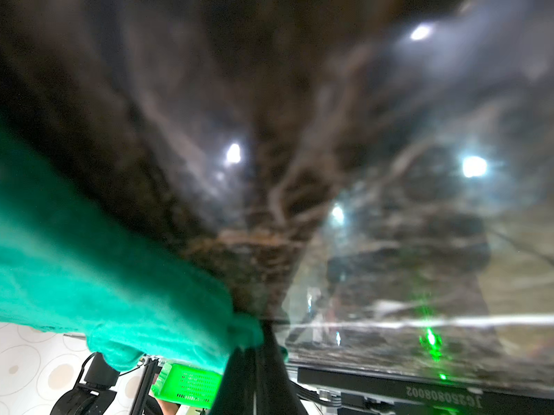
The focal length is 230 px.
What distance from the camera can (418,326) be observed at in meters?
0.066

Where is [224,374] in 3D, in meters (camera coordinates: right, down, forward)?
(-0.016, 0.046, 0.068)

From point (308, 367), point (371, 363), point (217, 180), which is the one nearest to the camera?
point (217, 180)

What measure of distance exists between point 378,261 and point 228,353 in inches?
2.35

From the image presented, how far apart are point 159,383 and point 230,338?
0.984m

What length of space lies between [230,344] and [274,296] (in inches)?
1.03

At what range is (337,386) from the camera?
0.170 m

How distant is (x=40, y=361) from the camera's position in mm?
582

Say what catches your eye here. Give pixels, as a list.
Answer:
- green t-shirt [31, 251]

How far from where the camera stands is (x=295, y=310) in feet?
0.231

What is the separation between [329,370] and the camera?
0.577 feet

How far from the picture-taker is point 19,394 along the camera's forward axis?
53.8 cm

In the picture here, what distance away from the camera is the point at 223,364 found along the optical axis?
0.294ft

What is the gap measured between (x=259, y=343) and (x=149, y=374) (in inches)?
37.81

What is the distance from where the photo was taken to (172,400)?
0.747m

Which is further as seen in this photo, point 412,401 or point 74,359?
point 74,359

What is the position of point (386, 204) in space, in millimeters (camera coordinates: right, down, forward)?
(13, 0, 29)

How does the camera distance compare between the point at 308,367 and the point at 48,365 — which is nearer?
the point at 308,367
